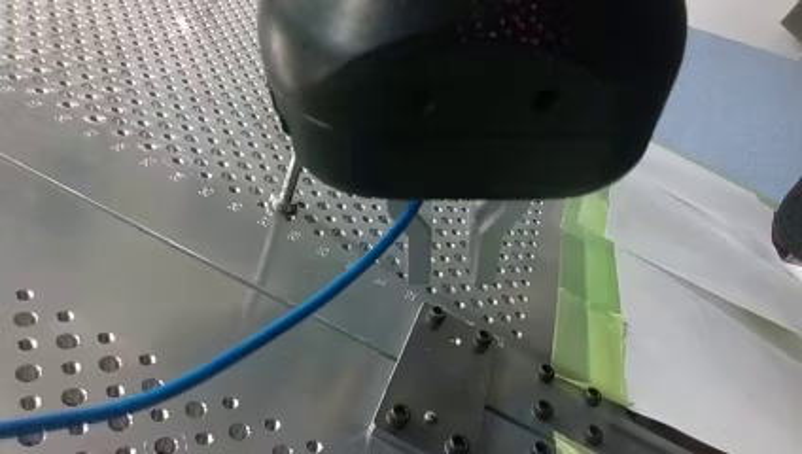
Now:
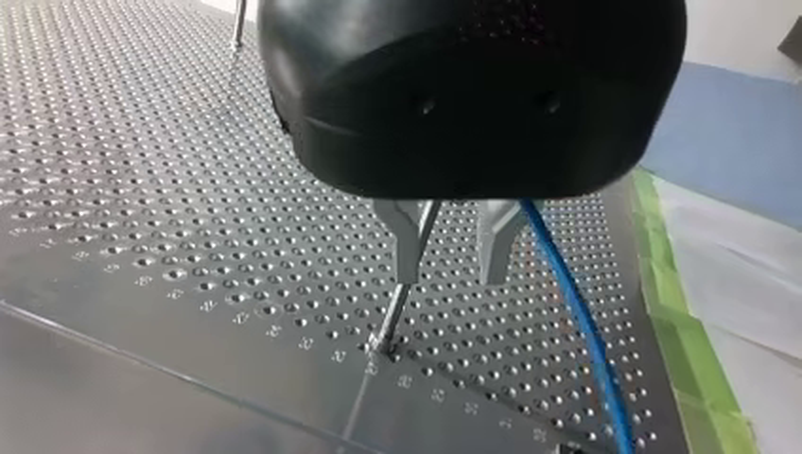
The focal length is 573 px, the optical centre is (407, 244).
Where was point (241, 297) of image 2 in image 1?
[154, 147]
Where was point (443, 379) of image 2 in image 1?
[333, 241]
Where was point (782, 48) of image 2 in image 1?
[785, 23]
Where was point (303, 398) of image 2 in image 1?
[189, 230]
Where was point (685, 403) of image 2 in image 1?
[565, 299]
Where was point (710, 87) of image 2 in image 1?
[701, 52]
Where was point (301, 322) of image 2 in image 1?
[208, 176]
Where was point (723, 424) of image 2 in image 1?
[597, 320]
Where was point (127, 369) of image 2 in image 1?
[27, 180]
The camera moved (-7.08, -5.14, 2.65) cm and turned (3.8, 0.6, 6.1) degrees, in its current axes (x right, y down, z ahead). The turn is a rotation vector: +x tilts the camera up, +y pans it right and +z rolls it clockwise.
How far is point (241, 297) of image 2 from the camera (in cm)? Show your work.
Same point in image 1: (154, 147)
Lens distortion: small
Without the rotation = (154, 147) rotated by (-3.8, -0.6, -6.1) degrees = (142, 213)
Parallax in x = 142 - 241 = -99 px
Pixels from centre = 142 - 407 = -265 px
Depth = (focal length * move right - pixels from centre * move ahead) / parallax = (573 * (-7.08) - (-265) * 2.65) / (-99) = (-4056.84 - (-702.25)) / (-99) = -3354.59 / (-99) = 33.9 cm
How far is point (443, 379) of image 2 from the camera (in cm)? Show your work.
Same point in image 1: (333, 241)
Lens distortion: small
Without the rotation = (333, 241) rotated by (-3.8, -0.6, -6.1) degrees = (329, 287)
Parallax in x = 329 - 443 = -114 px
Pixels from centre = 329 - 407 = -78 px
Depth = (focal length * move right - pixels from centre * move ahead) / parallax = (573 * (-7.08) - (-78) * 2.65) / (-114) = (-4056.84 - (-206.7)) / (-114) = -3850.14 / (-114) = 33.8 cm
